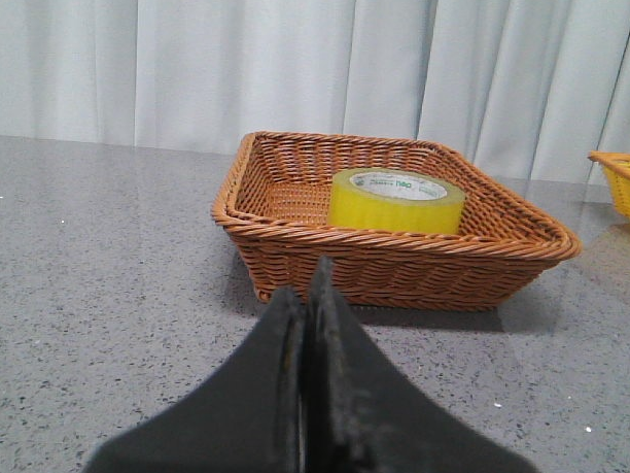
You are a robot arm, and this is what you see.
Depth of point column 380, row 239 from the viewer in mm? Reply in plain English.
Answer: The distance between the camera and point column 380, row 239 comes out to 301 millimetres.
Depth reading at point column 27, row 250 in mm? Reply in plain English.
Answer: Relative to the camera, point column 27, row 250 sits at a depth of 399 millimetres.
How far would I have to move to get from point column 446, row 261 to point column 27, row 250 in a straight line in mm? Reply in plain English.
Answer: From point column 446, row 261 to point column 27, row 250 it is 319 millimetres.
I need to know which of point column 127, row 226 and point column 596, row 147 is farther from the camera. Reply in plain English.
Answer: Given point column 127, row 226 and point column 596, row 147, the farther one from the lens is point column 596, row 147.
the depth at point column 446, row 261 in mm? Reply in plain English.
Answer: The distance between the lens and point column 446, row 261 is 312 millimetres.
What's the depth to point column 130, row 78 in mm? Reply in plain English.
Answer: From where the picture was taken, point column 130, row 78 is about 730 millimetres away.
